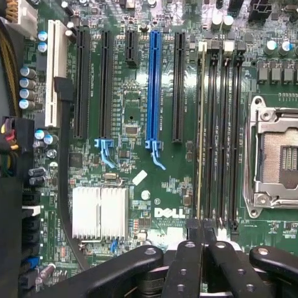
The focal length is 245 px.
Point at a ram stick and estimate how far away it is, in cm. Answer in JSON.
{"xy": [202, 124], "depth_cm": 20.6}
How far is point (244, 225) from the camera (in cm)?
20.9
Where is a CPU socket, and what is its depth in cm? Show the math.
Pixel: (291, 159)
Edge pixels: (288, 208), (290, 109)
Span in pixels = √((290 − 288)² + (208 − 109)²) = 99 px
Physical span ≈ 8.4 cm
Distance = focal length × physical span / span in pixels = 245 × 8.4 / 99 = 20.8 cm
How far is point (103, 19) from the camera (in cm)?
20.9
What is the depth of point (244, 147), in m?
0.21
